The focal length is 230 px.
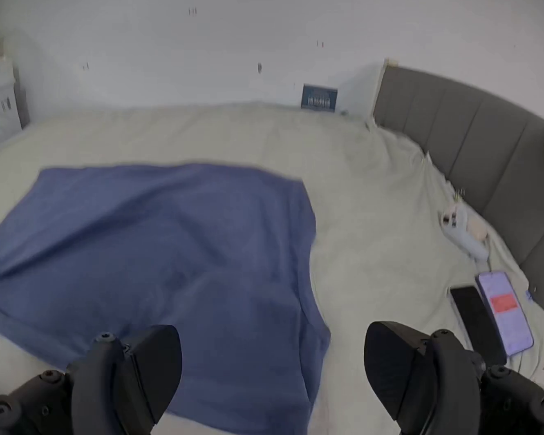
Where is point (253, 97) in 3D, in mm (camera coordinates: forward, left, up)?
(1049, 94, 593)

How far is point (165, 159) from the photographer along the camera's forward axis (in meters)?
0.496

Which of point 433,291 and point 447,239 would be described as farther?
point 447,239

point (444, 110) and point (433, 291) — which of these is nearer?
point (433, 291)

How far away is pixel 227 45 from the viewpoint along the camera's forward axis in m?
0.879

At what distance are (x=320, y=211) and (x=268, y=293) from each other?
18.9cm

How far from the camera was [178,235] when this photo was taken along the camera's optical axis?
0.321 meters

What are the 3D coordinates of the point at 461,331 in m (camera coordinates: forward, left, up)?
(0.228, -0.266, -0.160)

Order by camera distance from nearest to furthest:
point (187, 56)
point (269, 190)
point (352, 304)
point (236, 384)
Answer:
1. point (236, 384)
2. point (352, 304)
3. point (269, 190)
4. point (187, 56)

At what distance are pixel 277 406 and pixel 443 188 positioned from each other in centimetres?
57.5

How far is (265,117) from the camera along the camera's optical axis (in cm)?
81.3

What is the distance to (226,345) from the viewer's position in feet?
0.699

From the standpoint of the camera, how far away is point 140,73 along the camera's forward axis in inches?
35.84

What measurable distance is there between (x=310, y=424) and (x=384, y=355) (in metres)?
0.161

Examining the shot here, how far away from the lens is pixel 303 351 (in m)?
0.217

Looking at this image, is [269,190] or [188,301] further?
[269,190]

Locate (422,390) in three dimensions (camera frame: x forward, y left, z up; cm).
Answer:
(5.2, -5.1, -5.8)

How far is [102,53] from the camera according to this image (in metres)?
0.798

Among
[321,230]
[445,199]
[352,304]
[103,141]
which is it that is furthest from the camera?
[103,141]

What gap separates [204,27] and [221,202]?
3.254ft

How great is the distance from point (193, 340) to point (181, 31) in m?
1.219

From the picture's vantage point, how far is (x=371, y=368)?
92mm

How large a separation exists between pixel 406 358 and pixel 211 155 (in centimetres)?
53.2
